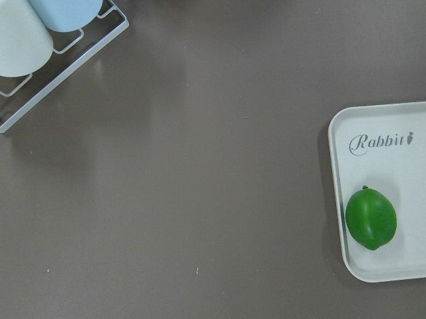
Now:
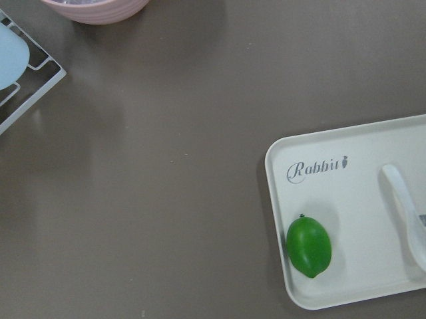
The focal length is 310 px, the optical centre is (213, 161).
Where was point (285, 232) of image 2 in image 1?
[344, 203]
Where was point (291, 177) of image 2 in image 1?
[353, 149]
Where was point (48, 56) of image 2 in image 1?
[113, 5]
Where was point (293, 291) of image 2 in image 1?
[349, 262]
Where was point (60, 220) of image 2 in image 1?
[116, 173]
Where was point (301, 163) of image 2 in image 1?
[365, 135]
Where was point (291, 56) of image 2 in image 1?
[362, 24]
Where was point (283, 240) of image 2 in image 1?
[342, 211]
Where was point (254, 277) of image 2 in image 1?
[309, 246]
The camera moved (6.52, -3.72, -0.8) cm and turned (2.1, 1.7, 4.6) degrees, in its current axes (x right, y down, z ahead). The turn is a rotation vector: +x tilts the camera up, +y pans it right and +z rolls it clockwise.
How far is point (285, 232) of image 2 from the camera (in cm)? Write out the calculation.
Match in image 1: (344, 203)
Lens distortion: small
With the camera's turn undone = (344, 203) rotated by (-2.1, -1.7, -4.6) degrees = (337, 204)
Parallax in x = 337 - 285 = 52 px
Pixels from centre = 337 - 213 = 124 px
Depth = (focal length × move right - pixels from centre × move ahead) / parallax = (310 × 6.52 - 124 × (-0.8)) / 52 = (2021.2 - (-99.2)) / 52 = 2120.4 / 52 = 40.8 cm
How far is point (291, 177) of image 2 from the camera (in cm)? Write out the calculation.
Match in image 1: (353, 149)
Lens distortion: small
With the camera's turn undone = (353, 149) rotated by (-2.1, -1.7, -4.6) degrees = (341, 150)
Parallax in x = 341 - 291 = 50 px
Pixels from centre = 341 - 213 = 128 px
Depth = (focal length × move right - pixels from centre × move ahead) / parallax = (310 × 6.52 - 128 × (-0.8)) / 50 = (2021.2 - (-102.4)) / 50 = 2123.6 / 50 = 42.5 cm
